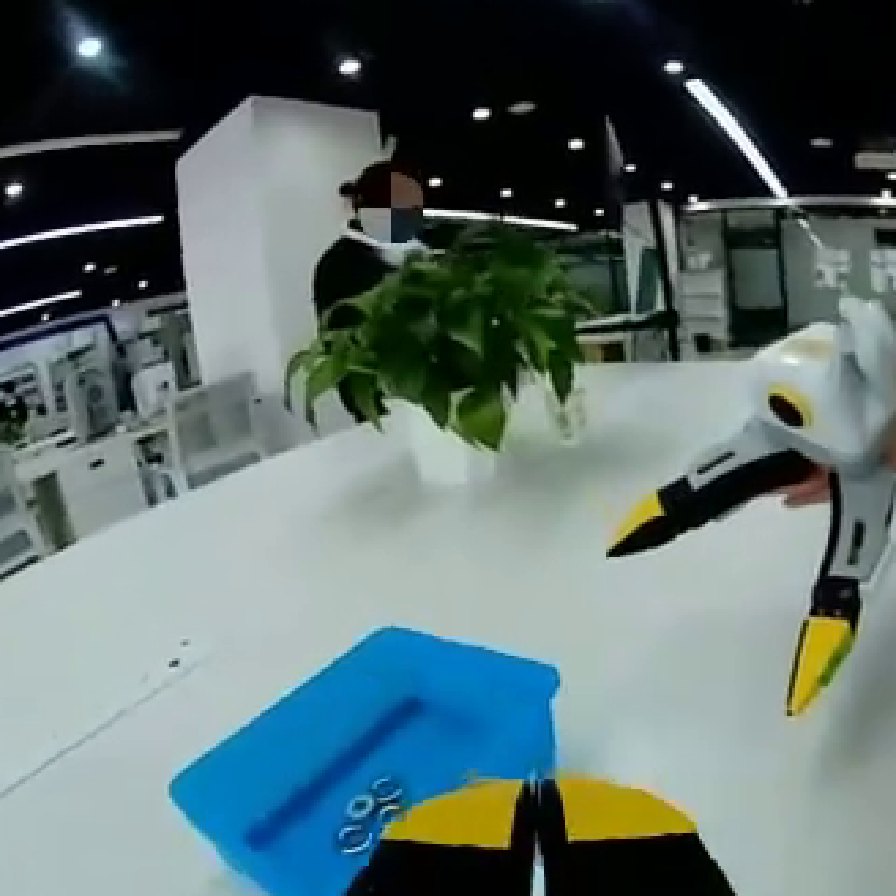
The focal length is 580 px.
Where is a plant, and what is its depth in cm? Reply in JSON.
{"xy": [471, 318], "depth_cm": 58.9}
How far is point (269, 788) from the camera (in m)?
0.25
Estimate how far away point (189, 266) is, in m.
3.06
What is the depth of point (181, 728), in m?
0.32
